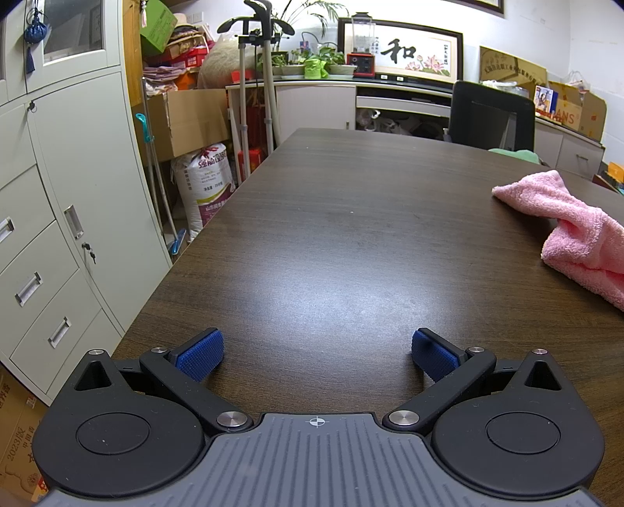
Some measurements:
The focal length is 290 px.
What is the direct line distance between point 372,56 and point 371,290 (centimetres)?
roughly 170.0 centimetres
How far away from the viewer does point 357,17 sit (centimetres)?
That's 123.6 centimetres.
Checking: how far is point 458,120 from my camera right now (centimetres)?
Depth: 108.1 centimetres.
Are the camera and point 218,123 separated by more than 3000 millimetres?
No.
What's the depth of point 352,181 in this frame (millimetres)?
Maybe 322 millimetres.
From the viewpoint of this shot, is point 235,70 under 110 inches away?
Yes.
